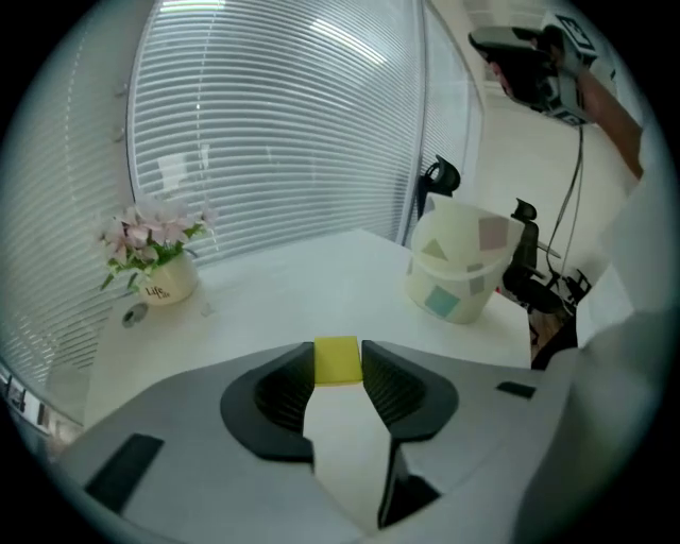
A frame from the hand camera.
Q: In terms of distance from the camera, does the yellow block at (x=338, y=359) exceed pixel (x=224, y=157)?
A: no
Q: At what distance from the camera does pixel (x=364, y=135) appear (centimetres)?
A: Roughly 46.9cm from the viewpoint.
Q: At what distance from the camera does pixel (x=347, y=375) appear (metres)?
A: About 0.094m.
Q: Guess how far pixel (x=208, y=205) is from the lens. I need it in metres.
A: Somewhere near 0.289m.
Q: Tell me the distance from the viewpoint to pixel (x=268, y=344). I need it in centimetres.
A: 19.2cm, roughly.
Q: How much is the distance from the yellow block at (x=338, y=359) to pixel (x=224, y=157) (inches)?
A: My estimate is 17.0in.
